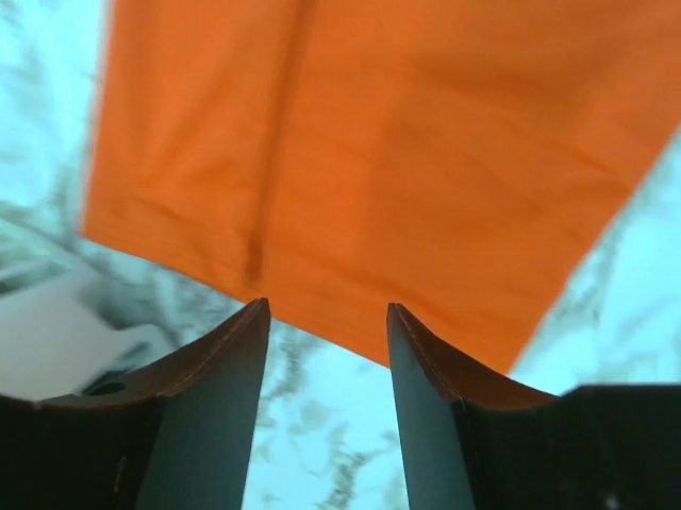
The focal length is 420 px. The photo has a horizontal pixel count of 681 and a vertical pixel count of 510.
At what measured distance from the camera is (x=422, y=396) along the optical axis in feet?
0.278

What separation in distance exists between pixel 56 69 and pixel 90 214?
0.316 feet

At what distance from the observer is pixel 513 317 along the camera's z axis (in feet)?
0.850

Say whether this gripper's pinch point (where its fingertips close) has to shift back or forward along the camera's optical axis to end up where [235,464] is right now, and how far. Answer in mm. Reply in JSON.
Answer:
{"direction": "back", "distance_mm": 44}

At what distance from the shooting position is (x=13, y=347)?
221 millimetres

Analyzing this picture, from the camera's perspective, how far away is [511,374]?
27.8 cm

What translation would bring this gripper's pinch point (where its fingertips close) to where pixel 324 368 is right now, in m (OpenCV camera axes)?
(-0.008, 0.061, 0.159)

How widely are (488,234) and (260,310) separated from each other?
0.522ft

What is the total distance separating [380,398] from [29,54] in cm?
33.5

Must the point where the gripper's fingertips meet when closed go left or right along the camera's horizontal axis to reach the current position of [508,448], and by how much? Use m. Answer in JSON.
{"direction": "right", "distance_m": 0.026}

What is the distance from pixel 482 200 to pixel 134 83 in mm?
225

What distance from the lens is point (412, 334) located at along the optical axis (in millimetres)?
110

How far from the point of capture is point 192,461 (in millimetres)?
76

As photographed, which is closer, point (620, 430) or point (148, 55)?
point (620, 430)

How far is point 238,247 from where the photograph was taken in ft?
0.919

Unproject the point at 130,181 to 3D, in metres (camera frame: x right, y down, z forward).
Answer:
(-0.145, -0.054, 0.282)

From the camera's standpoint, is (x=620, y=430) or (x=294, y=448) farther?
(x=294, y=448)

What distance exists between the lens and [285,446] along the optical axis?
344 millimetres

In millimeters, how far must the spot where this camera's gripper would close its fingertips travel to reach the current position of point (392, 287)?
124

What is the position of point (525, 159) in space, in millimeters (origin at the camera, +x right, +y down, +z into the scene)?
(99, -55, 226)

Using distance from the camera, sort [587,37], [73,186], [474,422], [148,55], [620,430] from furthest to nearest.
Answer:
1. [73,186]
2. [148,55]
3. [587,37]
4. [474,422]
5. [620,430]

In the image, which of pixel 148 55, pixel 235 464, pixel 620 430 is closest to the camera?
pixel 620 430

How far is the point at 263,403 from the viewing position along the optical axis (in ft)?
1.090

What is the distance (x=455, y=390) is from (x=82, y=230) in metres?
0.319

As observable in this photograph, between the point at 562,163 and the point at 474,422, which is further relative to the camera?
the point at 562,163

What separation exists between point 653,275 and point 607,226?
4.1 cm

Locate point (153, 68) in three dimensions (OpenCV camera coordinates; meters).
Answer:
(-0.116, -0.117, 0.253)
